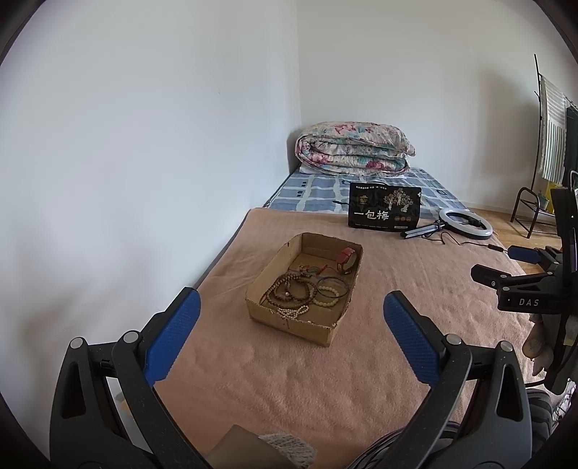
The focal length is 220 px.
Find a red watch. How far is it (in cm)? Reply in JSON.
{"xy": [346, 257], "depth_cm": 48.0}
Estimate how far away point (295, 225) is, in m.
0.731
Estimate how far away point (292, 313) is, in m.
0.399
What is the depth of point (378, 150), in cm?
121.5
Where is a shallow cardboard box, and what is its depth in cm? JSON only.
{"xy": [289, 321], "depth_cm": 33.7}
